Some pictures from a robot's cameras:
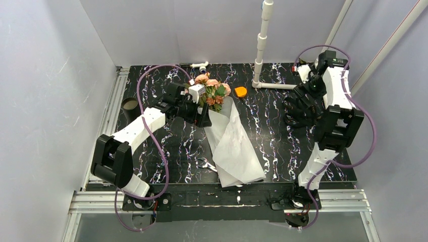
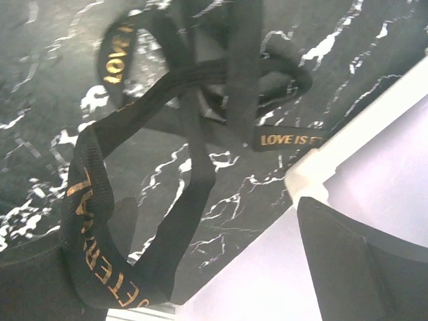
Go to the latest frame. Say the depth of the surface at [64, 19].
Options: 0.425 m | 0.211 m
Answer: 0.211 m
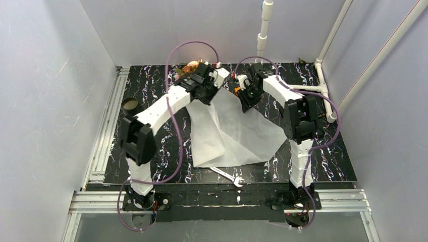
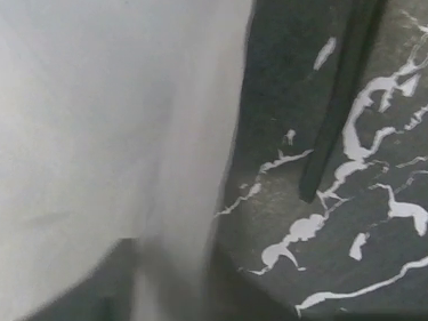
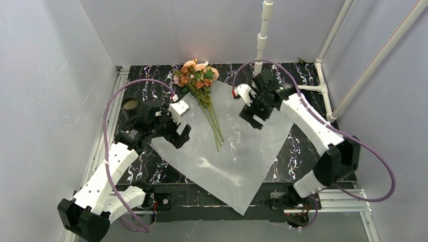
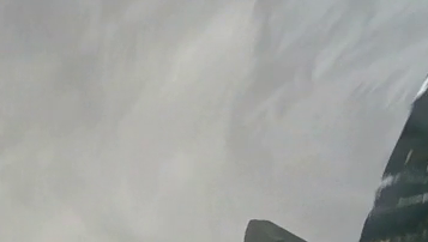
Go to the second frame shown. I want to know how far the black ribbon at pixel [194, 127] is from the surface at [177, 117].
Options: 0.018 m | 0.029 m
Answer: 0.018 m
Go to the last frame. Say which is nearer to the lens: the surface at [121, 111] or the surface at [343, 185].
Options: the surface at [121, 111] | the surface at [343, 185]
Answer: the surface at [121, 111]
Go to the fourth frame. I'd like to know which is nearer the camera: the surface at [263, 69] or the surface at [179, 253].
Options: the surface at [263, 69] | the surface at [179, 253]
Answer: the surface at [263, 69]
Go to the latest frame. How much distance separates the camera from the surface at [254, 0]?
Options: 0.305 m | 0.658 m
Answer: 0.305 m
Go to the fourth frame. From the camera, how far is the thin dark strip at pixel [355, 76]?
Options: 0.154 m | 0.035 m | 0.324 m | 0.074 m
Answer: 0.154 m
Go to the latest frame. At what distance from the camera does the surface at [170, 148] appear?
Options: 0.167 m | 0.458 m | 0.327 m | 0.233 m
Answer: 0.327 m
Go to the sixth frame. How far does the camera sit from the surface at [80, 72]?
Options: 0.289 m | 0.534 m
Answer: 0.289 m
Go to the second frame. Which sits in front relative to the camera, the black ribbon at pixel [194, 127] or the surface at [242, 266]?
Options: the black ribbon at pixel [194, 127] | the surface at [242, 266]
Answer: the black ribbon at pixel [194, 127]
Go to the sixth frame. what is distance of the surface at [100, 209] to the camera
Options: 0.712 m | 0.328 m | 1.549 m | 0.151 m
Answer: 0.328 m
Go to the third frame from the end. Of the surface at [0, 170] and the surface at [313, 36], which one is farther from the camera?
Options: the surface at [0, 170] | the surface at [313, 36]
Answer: the surface at [0, 170]
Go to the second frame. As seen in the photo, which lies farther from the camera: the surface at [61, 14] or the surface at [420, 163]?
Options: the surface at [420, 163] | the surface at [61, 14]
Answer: the surface at [420, 163]
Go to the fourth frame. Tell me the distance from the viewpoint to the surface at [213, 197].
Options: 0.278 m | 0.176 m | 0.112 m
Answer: 0.176 m
